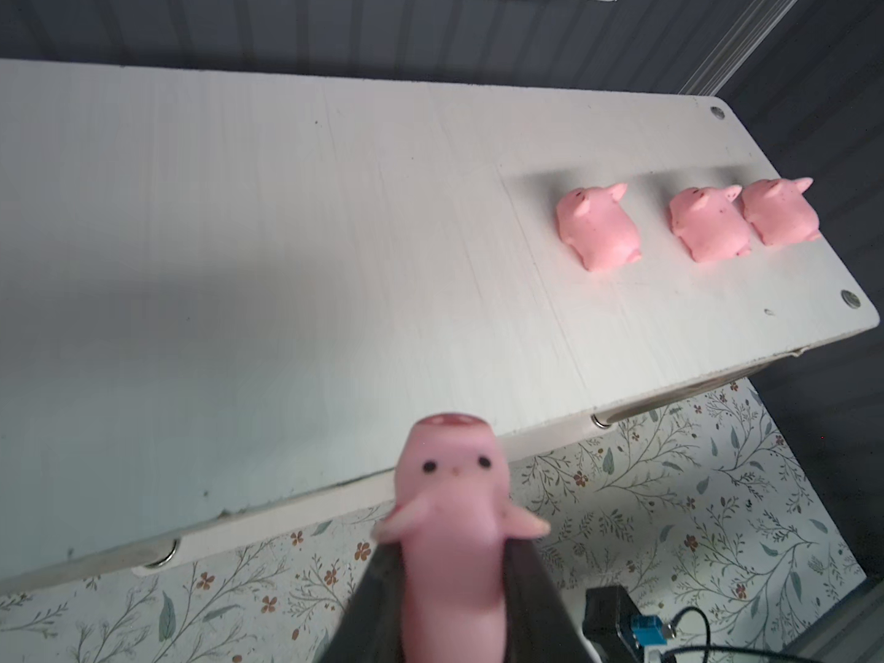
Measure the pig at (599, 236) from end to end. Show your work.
Actual size ≈ 3.9 cm
Edges: (587, 188), (607, 268)
Size in pixels = √((607 - 587)² + (268 - 188)²) = 82 px
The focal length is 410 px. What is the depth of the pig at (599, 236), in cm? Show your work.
Distance from the camera = focal length · actual size / size in pixels = 410 · 3.9 / 82 = 19.5 cm
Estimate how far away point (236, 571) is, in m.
0.398
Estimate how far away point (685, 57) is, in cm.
66.2
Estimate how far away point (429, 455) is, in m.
0.085
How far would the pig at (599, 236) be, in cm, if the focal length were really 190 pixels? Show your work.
Distance from the camera = focal length · actual size / size in pixels = 190 · 3.9 / 82 = 9.0 cm
